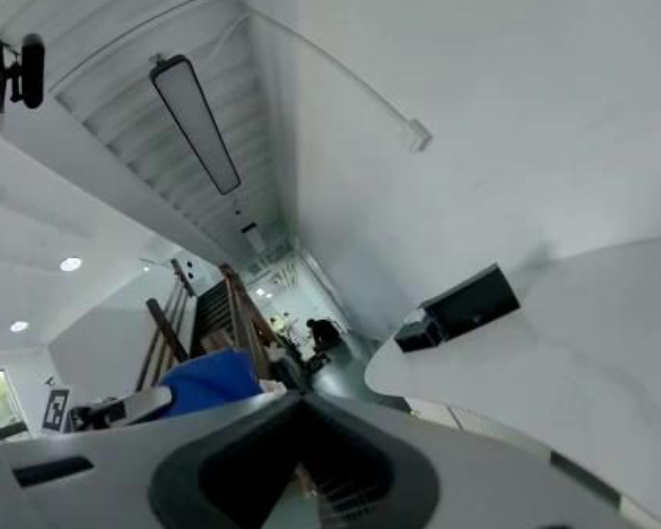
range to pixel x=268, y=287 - 4.80 m
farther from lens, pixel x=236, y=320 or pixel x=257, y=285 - pixel x=257, y=285
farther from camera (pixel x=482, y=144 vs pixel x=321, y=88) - pixel x=321, y=88
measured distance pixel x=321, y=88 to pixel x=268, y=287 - 4.21 m
